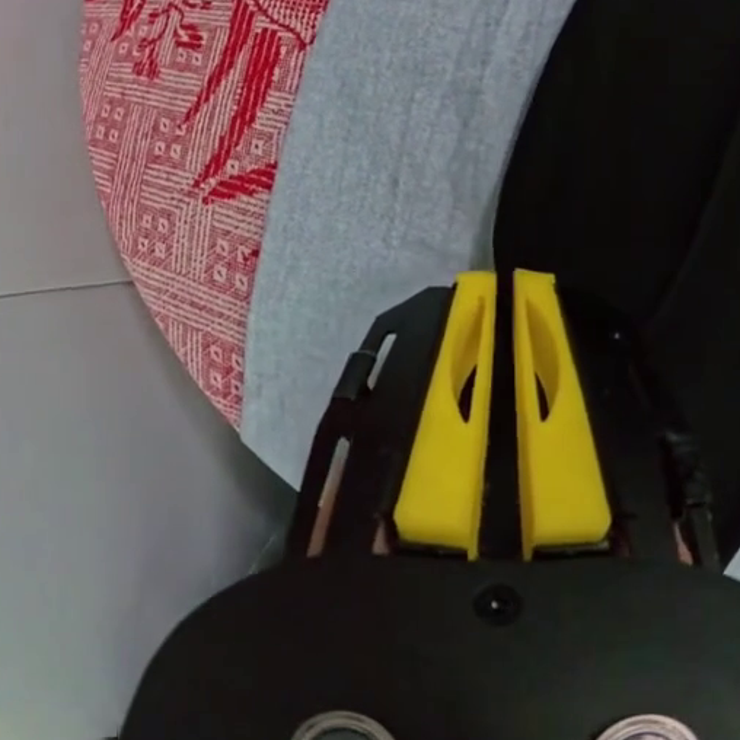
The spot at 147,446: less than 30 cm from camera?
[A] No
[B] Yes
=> A
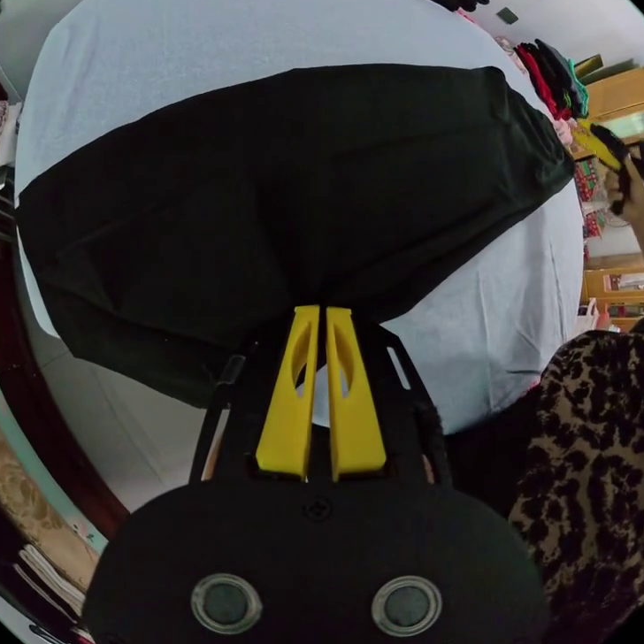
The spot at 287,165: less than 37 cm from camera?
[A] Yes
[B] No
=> A
